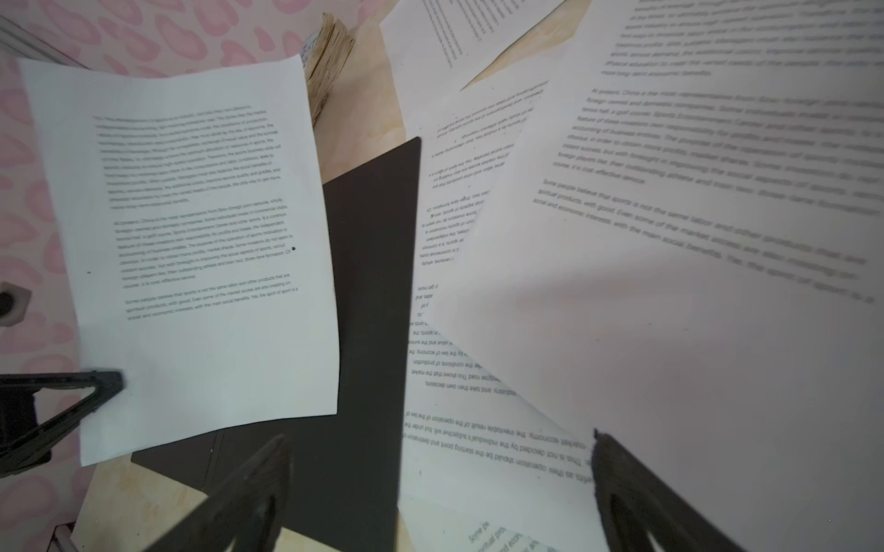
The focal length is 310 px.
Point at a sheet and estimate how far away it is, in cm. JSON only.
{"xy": [182, 167], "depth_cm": 26.4}
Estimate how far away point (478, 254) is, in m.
0.214
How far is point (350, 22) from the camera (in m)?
0.480
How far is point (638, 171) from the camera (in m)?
0.172
